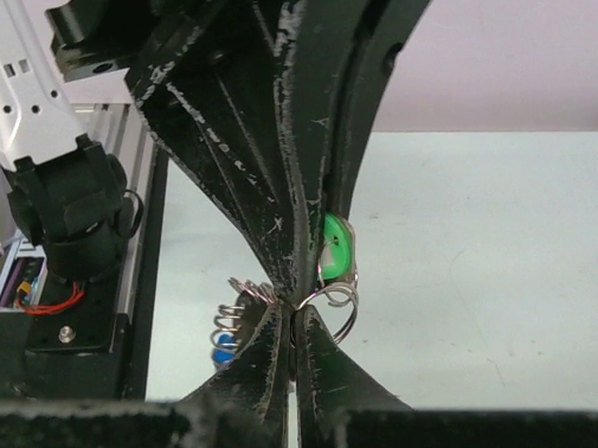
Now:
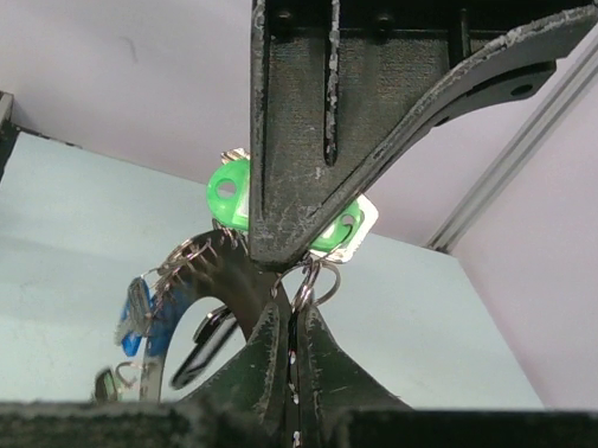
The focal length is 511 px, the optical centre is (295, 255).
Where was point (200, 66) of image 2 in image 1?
hidden
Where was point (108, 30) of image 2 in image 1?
hidden
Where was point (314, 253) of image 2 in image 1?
moved
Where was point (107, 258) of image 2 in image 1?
hidden
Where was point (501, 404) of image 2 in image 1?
out of view
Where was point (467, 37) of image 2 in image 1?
moved
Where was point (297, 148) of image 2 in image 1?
moved
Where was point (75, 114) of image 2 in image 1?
hidden
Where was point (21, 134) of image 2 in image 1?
hidden
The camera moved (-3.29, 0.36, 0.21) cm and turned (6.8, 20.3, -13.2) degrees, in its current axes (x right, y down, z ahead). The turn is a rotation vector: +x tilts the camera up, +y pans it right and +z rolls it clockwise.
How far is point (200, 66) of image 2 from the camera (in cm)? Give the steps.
In image 1: hidden, so can't triangulate
Estimated depth ≈ 66.7 cm
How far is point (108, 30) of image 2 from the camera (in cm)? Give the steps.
In image 1: hidden, so can't triangulate
Estimated depth ≈ 61.7 cm
